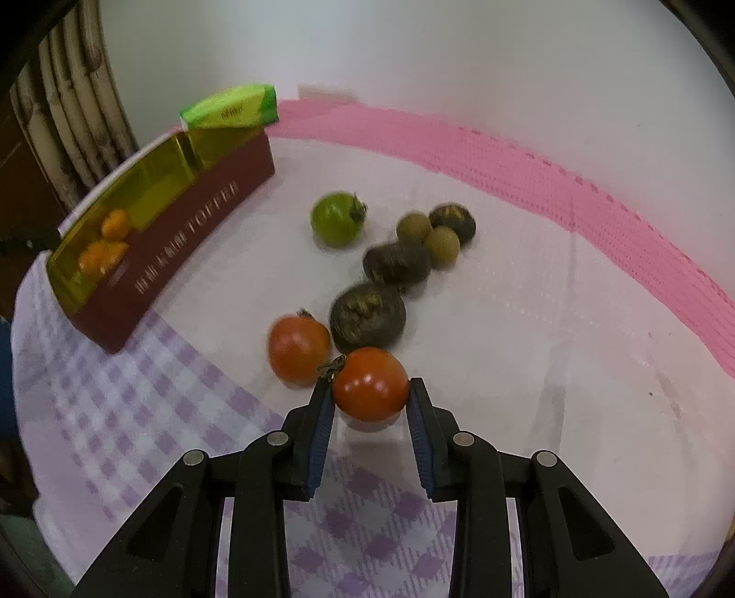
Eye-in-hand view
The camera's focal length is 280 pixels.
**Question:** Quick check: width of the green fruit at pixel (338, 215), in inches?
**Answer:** 1.4 in

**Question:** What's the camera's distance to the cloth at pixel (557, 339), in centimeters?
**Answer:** 15.5 cm

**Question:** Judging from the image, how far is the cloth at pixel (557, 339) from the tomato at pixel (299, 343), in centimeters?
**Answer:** 15.8 cm

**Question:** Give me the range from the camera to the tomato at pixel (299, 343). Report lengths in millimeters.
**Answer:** 127 mm

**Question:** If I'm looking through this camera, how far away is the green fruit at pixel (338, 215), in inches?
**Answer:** 6.8 in

